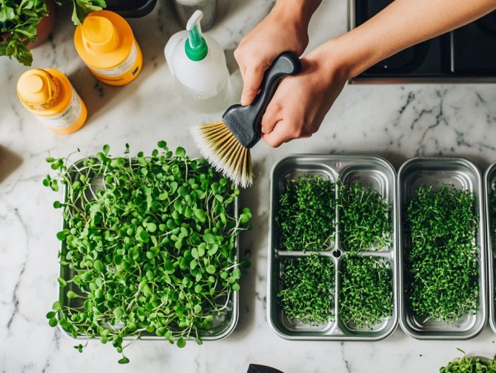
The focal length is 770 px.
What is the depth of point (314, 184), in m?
1.188
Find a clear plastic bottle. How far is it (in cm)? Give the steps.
Pixel: (198, 68)
Opposite edges: (188, 20), (214, 111)
Apparent span = sqrt((214 - 188)^2 + (111 - 20)^2) = 95 px
True span ≈ 13.3 cm
Depth = focal length * true span / apparent span = 770 * 13.3 / 95 = 107.8 cm
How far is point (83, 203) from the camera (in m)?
1.170
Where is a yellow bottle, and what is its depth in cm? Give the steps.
Pixel: (108, 48)
Opposite edges: (88, 15), (130, 81)
Apparent span = sqrt((130 - 88)^2 + (81 - 15)^2) = 78 px
True span ≈ 11.4 cm
Depth = focal length * true span / apparent span = 770 * 11.4 / 78 = 112.5 cm
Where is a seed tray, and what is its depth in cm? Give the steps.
Pixel: (336, 248)
Opposite edges: (321, 339), (338, 155)
Apparent span = sqrt((338 - 321)^2 + (339 - 155)^2) = 185 px
True span ≈ 28.3 cm
Depth = focal length * true span / apparent span = 770 * 28.3 / 185 = 117.8 cm
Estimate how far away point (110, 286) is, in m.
1.098
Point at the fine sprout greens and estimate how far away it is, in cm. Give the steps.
Pixel: (146, 248)
Opposite edges: (126, 145), (155, 335)
Apparent span = sqrt((155 - 126)^2 + (335 - 145)^2) = 192 px
True span ≈ 27.8 cm
Depth = focal length * true span / apparent span = 770 * 27.8 / 192 = 111.5 cm
